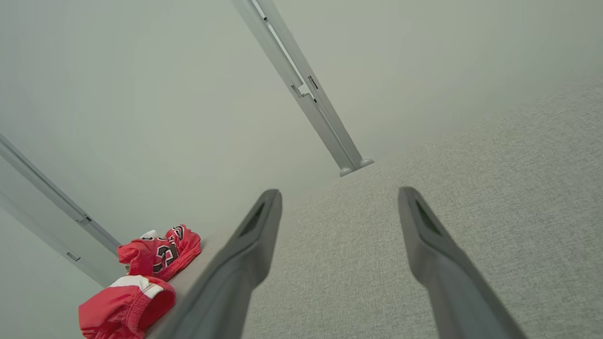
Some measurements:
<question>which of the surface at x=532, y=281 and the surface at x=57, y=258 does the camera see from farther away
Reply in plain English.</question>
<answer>As for the surface at x=532, y=281 and the surface at x=57, y=258, the farther away is the surface at x=57, y=258.</answer>
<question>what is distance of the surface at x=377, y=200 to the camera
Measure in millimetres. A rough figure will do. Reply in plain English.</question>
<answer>From the viewpoint of this photo, the surface at x=377, y=200 is 367 mm away.</answer>
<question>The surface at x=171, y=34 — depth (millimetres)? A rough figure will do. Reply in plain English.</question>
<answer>From the viewpoint of this photo, the surface at x=171, y=34 is 741 mm away.</answer>
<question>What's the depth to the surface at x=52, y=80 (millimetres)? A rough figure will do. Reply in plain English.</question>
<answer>The camera is separated from the surface at x=52, y=80 by 886 mm.</answer>
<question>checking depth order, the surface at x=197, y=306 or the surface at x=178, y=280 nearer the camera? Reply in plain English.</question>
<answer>Of the two, the surface at x=197, y=306 and the surface at x=178, y=280, the one nearest the camera is the surface at x=197, y=306.</answer>
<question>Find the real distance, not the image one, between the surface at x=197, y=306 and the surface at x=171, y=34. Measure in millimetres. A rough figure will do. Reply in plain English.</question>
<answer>A string stretched from the surface at x=197, y=306 to the surface at x=171, y=34 would measure 817 mm.</answer>
